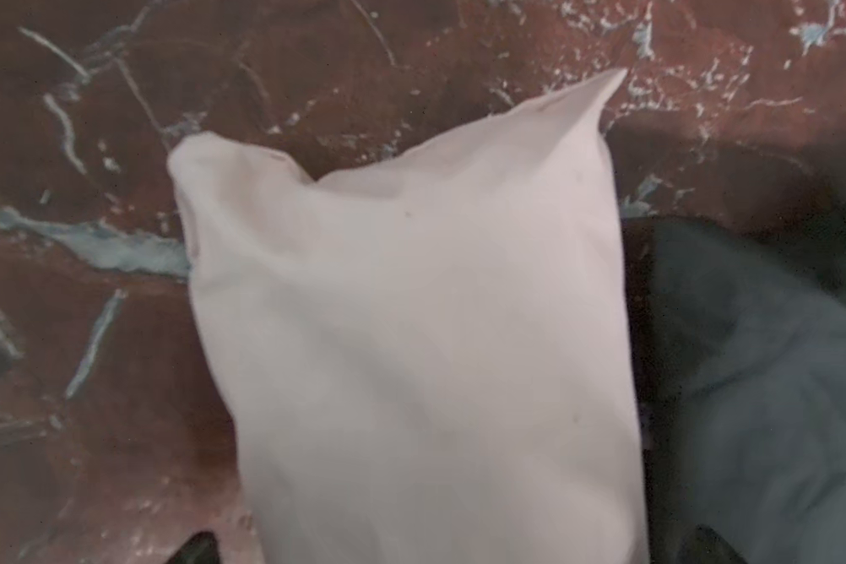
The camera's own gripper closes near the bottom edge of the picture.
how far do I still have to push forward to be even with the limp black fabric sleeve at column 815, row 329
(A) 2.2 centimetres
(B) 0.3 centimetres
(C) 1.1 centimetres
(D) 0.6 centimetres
(A) 2.2 centimetres
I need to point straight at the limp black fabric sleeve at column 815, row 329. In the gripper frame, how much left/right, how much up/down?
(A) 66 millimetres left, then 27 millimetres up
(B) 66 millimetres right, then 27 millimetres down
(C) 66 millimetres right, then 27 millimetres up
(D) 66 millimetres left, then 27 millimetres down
(C) 66 millimetres right, then 27 millimetres up
